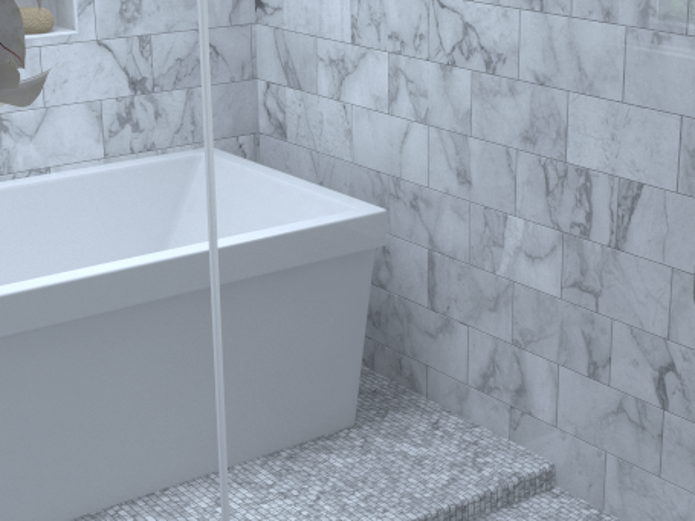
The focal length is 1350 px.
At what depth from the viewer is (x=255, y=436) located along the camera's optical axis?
409cm

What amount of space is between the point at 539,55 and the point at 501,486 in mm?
1434

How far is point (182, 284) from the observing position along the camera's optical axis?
163 inches

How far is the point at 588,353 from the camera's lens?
13.2 feet

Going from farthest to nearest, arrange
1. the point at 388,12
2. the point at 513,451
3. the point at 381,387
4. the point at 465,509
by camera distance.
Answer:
the point at 388,12 > the point at 381,387 > the point at 513,451 > the point at 465,509

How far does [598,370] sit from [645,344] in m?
0.16

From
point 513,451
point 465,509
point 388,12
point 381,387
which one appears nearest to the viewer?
point 465,509

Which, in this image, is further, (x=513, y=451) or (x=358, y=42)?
(x=358, y=42)

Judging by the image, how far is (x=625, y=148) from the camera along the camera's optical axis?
4.18m

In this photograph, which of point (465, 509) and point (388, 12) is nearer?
point (465, 509)

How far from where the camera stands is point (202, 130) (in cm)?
506

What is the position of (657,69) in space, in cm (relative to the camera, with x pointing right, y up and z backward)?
(98, 60, -423)

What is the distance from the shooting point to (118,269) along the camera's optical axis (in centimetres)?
412

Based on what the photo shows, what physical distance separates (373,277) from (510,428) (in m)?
0.78

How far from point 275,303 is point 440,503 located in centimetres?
84

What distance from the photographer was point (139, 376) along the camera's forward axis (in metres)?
4.06

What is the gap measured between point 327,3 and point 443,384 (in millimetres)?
1542

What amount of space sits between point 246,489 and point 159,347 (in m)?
0.51

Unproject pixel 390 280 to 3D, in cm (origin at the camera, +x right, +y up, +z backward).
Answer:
(14, -7, -456)

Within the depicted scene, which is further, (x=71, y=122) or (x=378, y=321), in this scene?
(x=71, y=122)

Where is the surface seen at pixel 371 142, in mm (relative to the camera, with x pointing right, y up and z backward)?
(86, 411, -4727)

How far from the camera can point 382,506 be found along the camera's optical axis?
3.80m

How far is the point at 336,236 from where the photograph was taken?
4.32 m
